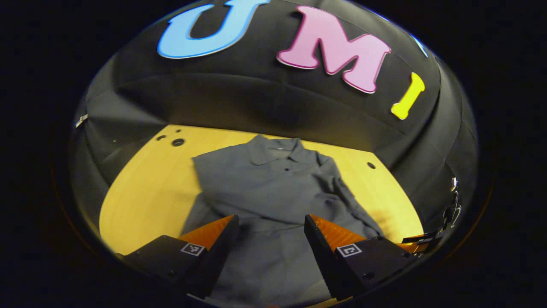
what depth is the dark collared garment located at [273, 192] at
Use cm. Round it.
28
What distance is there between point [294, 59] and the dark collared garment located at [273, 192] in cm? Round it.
39
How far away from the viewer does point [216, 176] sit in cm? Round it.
31
